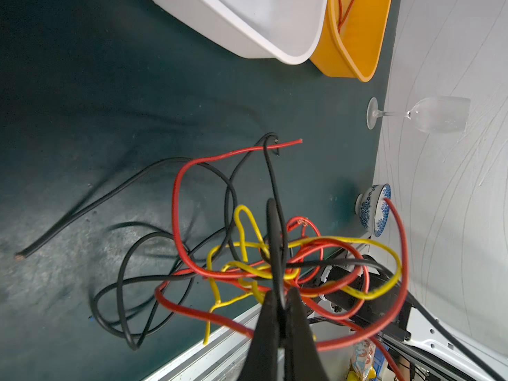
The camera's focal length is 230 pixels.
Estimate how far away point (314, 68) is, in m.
0.335
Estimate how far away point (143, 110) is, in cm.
17.0
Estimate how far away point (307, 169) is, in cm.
36.0
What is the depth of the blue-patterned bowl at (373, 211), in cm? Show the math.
Actual span ≈ 9.9 cm
Opposite edges: (369, 232), (374, 185)
Apparent span = √((374 − 369)² + (232 − 185)²) = 47 px
Distance = focal length × actual span / apparent span = 230 × 9.9 / 47 = 48.4 cm
